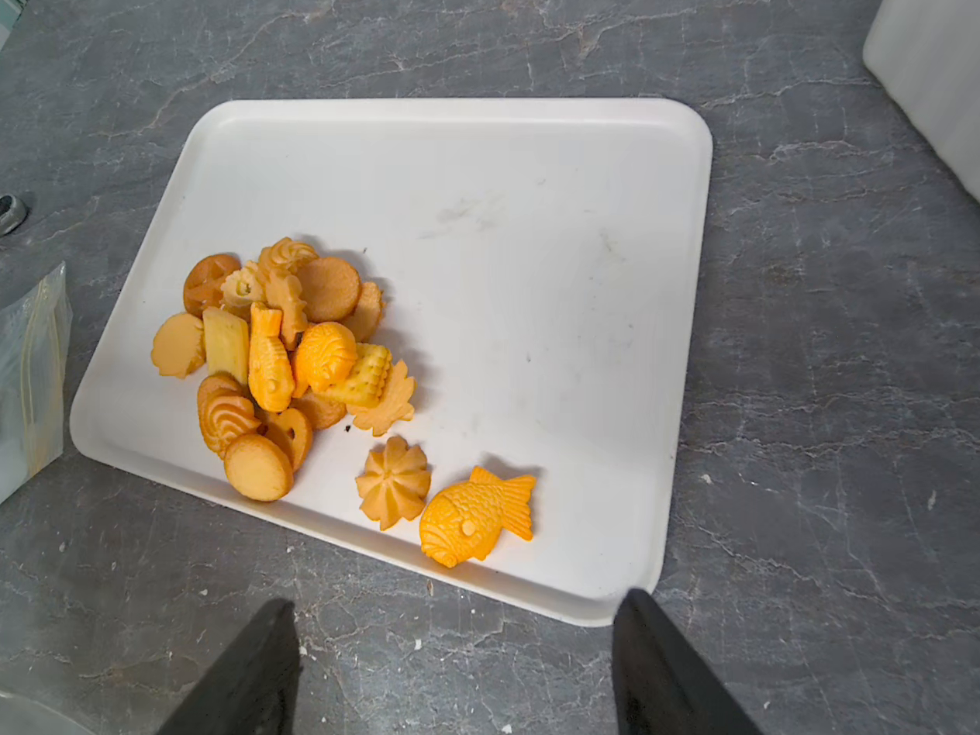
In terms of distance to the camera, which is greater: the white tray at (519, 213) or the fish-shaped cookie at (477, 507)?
white tray
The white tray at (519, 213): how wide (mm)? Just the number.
279
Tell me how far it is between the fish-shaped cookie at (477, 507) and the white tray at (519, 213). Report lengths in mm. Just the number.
168
